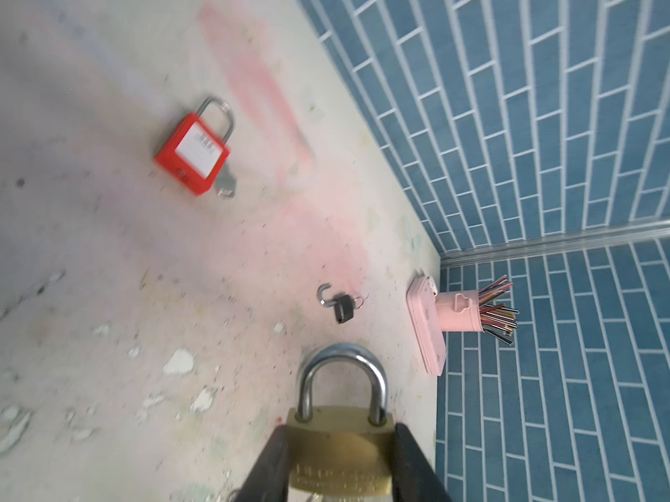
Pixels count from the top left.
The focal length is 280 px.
The depth of the surface at <62, 293> is 6.5 in.
Between the surface at <305, 471> and the surface at <17, 466>, the object deeper in the scene is the surface at <17, 466>.
The surface at <465, 26> appears at a camera distance of 17.0 in.
From the lens, the surface at <394, 430> is about 3.3 in away.
The segment joining the surface at <148, 96> and the surface at <305, 471> has a length of 10.3 in.
